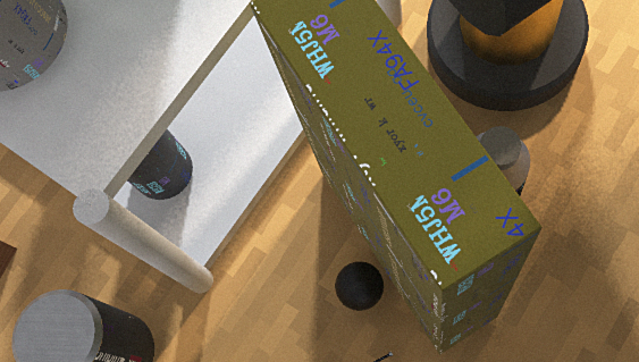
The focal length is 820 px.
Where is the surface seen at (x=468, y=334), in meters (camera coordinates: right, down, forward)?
(0.117, 0.121, 0.649)

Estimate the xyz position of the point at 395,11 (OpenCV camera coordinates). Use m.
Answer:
(0.068, -0.151, 0.732)

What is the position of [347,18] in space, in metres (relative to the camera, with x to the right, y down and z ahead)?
(0.015, -0.085, 0.429)

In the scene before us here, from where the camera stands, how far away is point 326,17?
43.1 cm

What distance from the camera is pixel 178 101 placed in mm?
507

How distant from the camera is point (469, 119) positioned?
722 mm

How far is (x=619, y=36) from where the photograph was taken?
2.384 feet

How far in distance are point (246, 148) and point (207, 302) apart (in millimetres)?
137

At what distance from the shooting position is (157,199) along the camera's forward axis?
71.5cm

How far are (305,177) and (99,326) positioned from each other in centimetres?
22.5

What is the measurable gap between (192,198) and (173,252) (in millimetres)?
122

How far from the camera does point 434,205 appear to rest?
1.289 feet

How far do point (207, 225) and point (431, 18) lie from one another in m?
0.265

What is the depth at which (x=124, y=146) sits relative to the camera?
49.6 centimetres

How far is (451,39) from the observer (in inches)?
27.94

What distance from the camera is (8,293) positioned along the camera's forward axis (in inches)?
28.82
